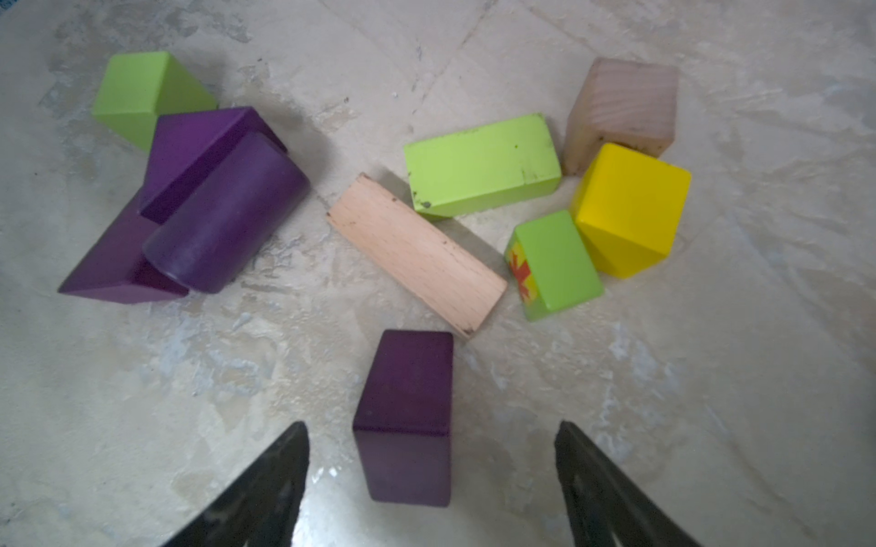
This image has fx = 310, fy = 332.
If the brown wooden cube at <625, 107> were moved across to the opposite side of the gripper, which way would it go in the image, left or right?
Left
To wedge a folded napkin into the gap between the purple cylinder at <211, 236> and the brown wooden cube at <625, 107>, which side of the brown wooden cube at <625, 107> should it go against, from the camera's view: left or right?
Left
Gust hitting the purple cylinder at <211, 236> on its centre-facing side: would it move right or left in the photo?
Left
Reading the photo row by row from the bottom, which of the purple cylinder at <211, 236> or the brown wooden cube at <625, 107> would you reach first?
The purple cylinder
